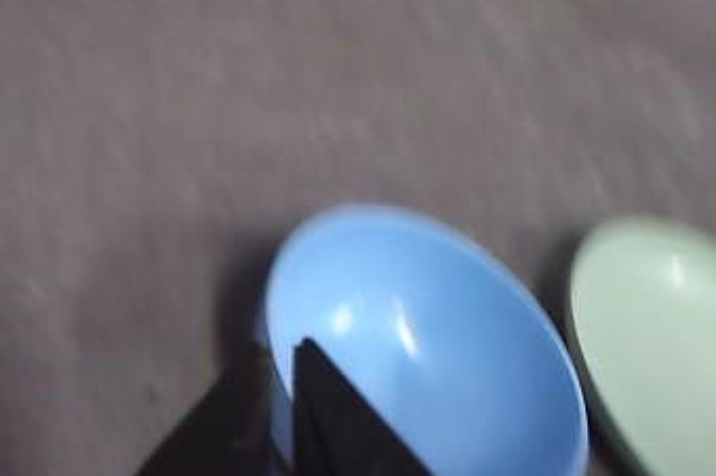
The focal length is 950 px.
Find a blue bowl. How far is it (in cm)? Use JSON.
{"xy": [424, 319], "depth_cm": 41.5}
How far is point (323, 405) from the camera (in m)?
0.102
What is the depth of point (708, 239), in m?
0.601
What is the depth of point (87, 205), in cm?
40.6
